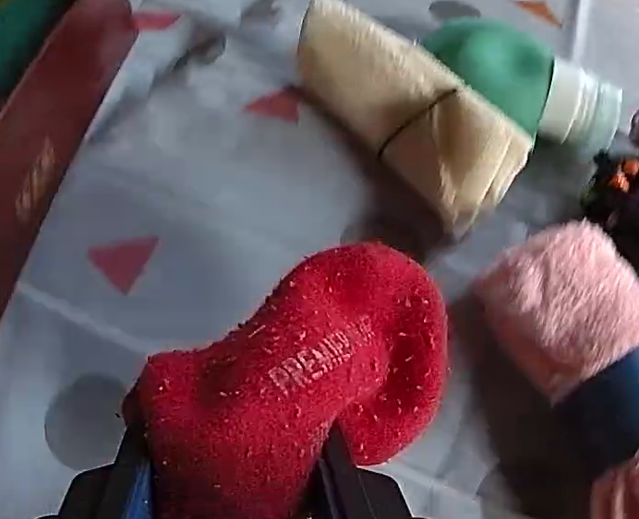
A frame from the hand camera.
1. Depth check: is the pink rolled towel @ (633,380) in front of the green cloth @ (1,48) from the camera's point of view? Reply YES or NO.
YES.
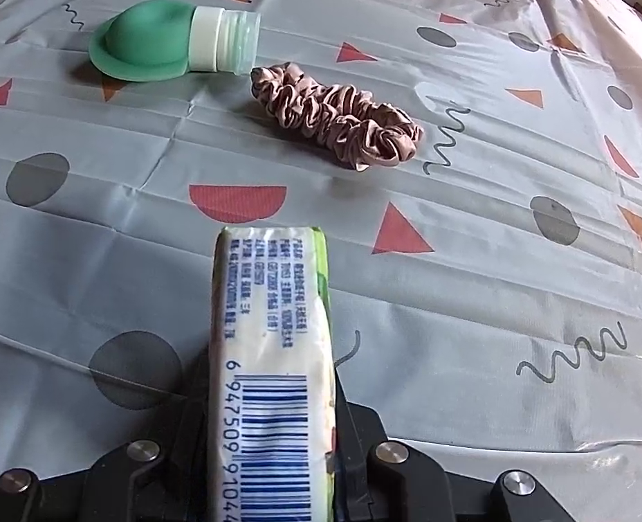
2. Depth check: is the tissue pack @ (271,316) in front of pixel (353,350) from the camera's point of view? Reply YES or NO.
YES.
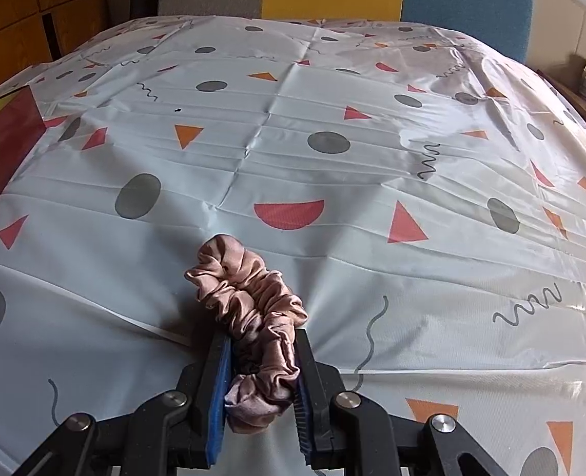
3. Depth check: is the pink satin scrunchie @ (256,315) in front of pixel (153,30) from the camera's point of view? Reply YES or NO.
YES.
